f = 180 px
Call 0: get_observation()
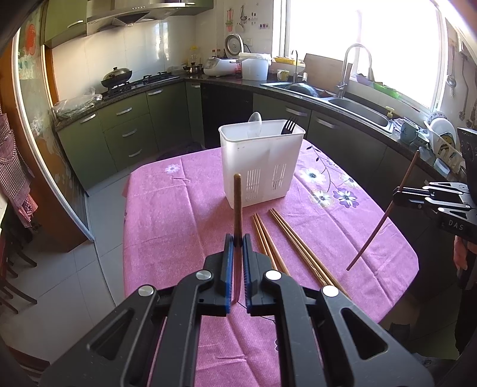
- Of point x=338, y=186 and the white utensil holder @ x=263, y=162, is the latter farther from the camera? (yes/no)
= no
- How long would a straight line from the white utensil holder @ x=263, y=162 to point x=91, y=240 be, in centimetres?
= 140.8
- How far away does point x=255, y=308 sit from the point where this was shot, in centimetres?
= 6.7
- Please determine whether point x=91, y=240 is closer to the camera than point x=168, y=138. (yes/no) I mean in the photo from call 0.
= yes
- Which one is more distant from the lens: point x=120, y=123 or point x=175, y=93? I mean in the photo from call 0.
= point x=175, y=93
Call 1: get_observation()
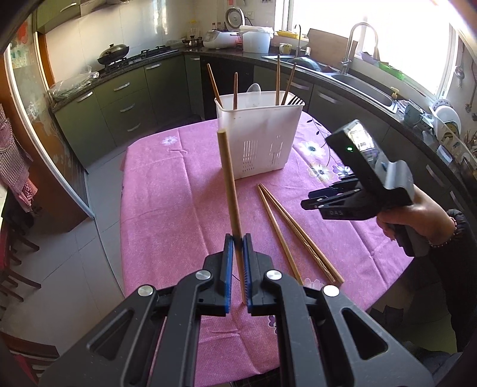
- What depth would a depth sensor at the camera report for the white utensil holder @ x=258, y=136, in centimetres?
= 29.3
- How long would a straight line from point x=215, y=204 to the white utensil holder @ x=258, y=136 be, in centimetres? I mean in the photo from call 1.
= 14.2
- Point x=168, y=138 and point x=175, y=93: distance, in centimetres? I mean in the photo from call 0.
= 48.1
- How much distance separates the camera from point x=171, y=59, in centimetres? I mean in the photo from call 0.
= 163.0
